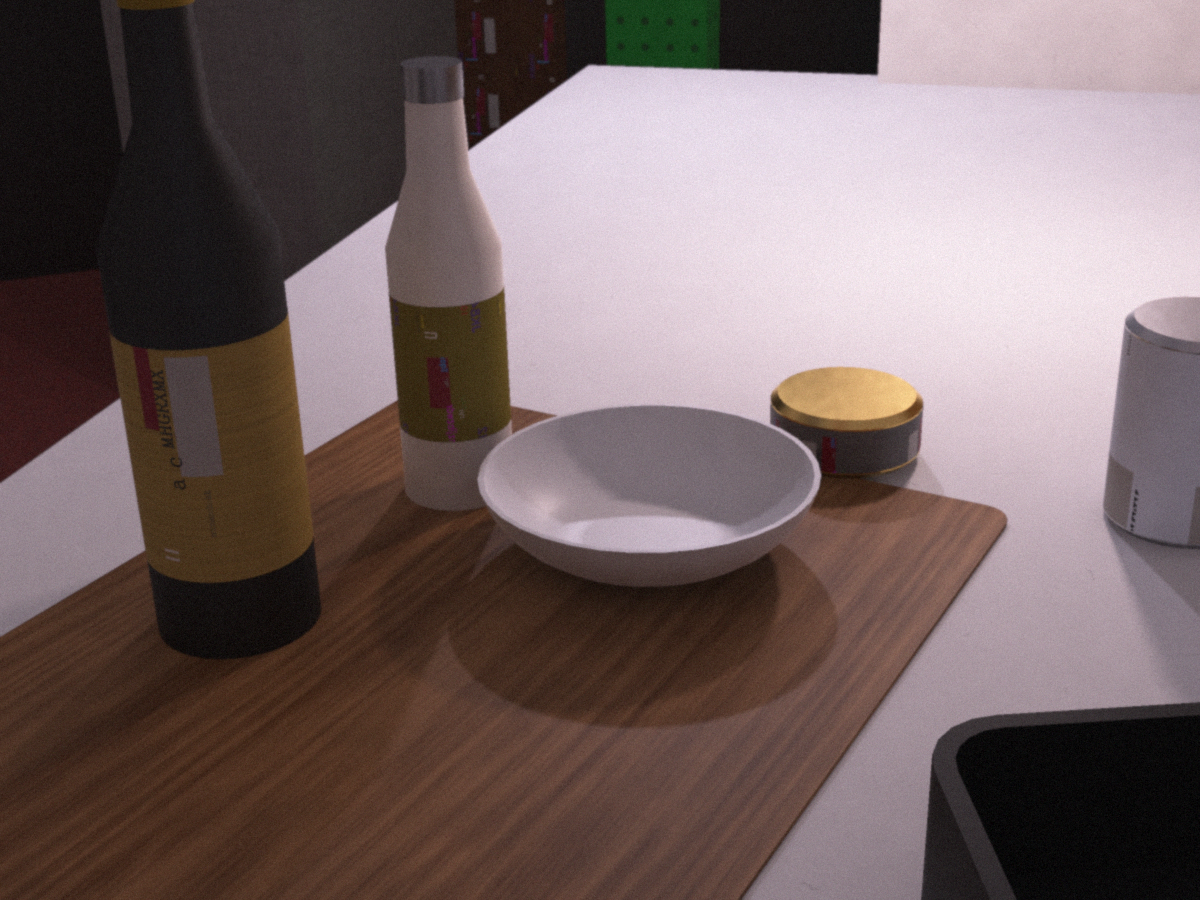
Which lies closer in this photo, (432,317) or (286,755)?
(286,755)

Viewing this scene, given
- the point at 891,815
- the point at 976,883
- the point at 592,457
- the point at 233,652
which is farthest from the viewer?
the point at 592,457

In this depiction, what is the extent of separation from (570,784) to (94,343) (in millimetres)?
2690

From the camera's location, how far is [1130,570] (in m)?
0.784

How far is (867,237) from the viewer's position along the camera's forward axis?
1.278 metres

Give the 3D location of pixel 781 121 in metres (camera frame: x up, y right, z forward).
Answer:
(0.336, 0.185, 1.637)

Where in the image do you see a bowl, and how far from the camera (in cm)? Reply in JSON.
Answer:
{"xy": [649, 491], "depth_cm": 85.6}

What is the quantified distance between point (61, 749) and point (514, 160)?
3.136ft

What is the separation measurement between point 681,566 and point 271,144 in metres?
1.937

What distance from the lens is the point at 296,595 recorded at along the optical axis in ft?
2.402

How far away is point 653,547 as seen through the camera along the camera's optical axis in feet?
2.635

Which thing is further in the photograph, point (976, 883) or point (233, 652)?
point (233, 652)

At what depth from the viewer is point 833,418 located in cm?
86.6

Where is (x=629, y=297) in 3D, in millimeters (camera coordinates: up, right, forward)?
(111, 21, 1163)

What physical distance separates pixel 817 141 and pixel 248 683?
39.82 inches

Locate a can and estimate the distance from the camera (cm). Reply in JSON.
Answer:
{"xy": [851, 419], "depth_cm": 86.4}

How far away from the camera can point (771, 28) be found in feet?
12.605

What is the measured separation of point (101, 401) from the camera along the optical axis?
9.366 ft

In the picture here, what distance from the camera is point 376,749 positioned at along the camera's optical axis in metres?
0.660
